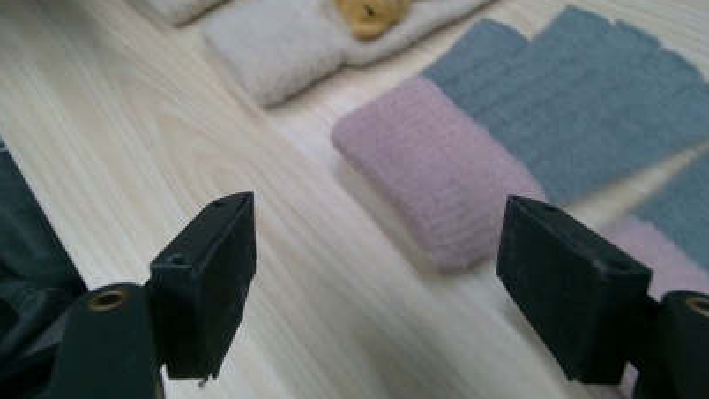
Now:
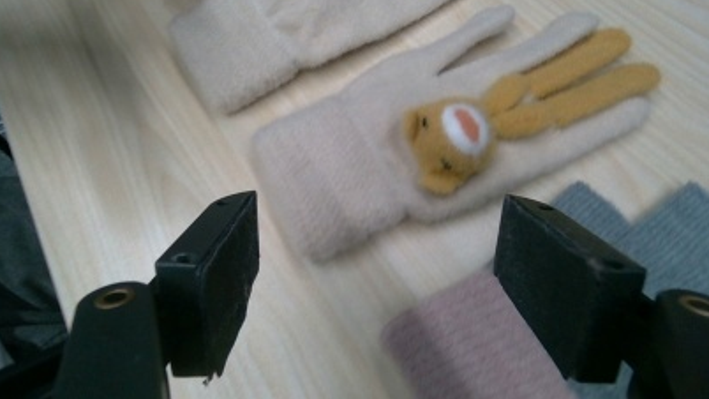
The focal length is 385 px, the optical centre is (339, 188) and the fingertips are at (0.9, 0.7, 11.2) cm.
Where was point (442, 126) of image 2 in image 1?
out of view
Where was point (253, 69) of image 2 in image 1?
out of view
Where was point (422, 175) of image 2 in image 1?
[352, 26]
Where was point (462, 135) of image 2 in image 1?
out of view
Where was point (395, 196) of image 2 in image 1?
[331, 42]
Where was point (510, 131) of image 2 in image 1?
out of view
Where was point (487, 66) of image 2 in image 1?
out of view
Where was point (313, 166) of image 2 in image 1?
[257, 34]
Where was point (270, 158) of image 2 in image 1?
[220, 34]
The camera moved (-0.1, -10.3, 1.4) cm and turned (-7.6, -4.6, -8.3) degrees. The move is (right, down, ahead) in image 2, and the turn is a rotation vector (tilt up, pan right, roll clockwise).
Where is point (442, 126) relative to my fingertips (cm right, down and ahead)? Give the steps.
In image 1: out of view, so can't triangulate
Estimated depth ≈ 16.7 cm
Right of the camera = (x - centre x) · depth / focal length = (442 - 339) · 16.7 / 385 = 4.5 cm
Down from the camera = (y - centre y) · depth / focal length = (126 - 188) · 16.7 / 385 = -2.7 cm
From the fingertips = (right, down, depth) - fingertips = (4.5, -2.7, 16.7) - (0.9, 0.7, 11.2) = (3.6, -3.4, 5.5) cm
Would closing now pinch that exact spot? no
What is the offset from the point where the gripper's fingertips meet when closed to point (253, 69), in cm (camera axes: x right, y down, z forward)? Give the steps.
In image 1: out of view, so can't triangulate
Estimated depth ≈ 20.7 cm
Right of the camera = (x - centre x) · depth / focal length = (253 - 339) · 20.7 / 385 = -4.6 cm
Down from the camera = (y - centre y) · depth / focal length = (69 - 188) · 20.7 / 385 = -6.4 cm
From the fingertips = (right, down, depth) - fingertips = (-4.6, -6.4, 20.7) - (0.9, 0.7, 11.2) = (-5.5, -7.1, 9.5) cm
Would closing now pinch that exact spot? no
